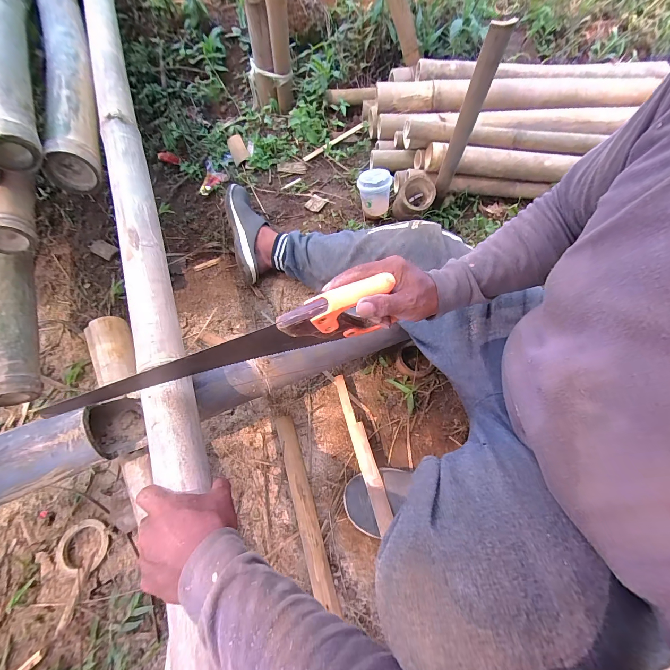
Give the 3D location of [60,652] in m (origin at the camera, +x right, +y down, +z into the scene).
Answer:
(-0.434, 0.503, 0.475)

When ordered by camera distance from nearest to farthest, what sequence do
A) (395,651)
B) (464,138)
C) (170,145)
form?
(395,651), (464,138), (170,145)

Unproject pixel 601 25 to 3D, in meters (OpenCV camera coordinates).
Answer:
(0.892, -1.036, 1.003)

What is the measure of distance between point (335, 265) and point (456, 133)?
0.366 m

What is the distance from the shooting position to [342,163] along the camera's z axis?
3.032ft

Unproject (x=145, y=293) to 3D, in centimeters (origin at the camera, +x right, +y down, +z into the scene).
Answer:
(-28.5, -6.2, 45.1)

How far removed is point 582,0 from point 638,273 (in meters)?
1.505

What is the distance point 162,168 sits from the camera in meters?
0.917

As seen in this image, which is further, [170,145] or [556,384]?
[170,145]

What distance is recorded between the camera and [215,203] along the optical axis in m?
0.867

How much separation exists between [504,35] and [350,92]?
2.011 feet

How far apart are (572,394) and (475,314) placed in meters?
0.268

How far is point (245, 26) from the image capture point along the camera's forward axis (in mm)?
979

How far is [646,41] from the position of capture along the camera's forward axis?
984 mm

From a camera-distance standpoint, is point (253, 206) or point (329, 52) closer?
point (253, 206)

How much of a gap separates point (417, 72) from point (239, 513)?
1.188 meters

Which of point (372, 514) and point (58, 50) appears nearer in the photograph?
point (372, 514)

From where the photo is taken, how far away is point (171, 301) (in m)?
0.470

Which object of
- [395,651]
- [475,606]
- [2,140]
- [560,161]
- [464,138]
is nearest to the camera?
[475,606]

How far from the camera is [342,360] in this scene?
0.568 m

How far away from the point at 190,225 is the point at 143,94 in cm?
54.6

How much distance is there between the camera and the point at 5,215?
0.491m

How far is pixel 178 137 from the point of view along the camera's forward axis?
36.53 inches
